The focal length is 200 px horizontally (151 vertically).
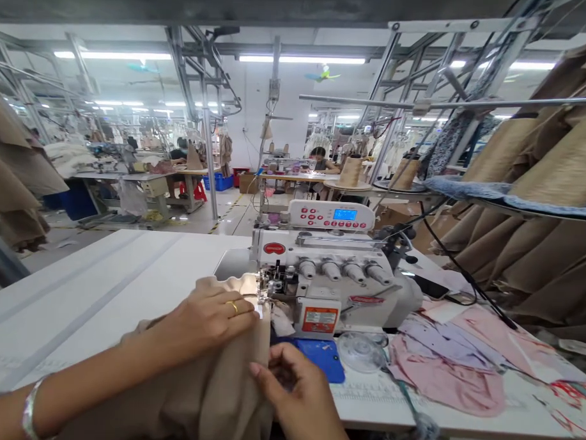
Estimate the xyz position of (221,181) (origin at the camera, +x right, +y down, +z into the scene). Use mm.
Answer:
(-1621, -1138, 4284)

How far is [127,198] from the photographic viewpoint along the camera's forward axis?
70.96 inches

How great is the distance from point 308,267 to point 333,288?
3.44 inches

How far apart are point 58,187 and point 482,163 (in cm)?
134.6

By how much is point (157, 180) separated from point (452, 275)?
2387 mm

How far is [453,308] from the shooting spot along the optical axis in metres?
0.463

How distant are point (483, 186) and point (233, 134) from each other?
15.077 ft

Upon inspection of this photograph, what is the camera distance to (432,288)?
3.100ft

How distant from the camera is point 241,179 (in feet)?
14.006

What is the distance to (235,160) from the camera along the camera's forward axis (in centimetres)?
440.2

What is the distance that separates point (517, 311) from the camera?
0.593m

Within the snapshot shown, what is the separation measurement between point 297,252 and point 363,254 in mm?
102

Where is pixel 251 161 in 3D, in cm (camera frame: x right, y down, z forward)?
(-90.1, -163.5, 410.5)

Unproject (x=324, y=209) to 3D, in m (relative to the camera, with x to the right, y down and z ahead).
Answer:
(0.053, -0.026, 0.366)

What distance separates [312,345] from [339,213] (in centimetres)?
30.1

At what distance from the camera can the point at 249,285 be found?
33.3cm

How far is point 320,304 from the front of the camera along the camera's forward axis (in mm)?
326

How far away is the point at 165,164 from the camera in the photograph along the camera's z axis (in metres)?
1.941
